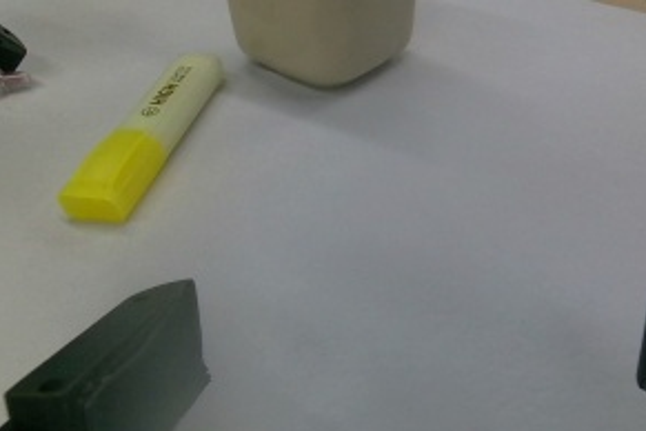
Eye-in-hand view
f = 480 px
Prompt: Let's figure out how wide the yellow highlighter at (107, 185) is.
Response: Around 0.9 in

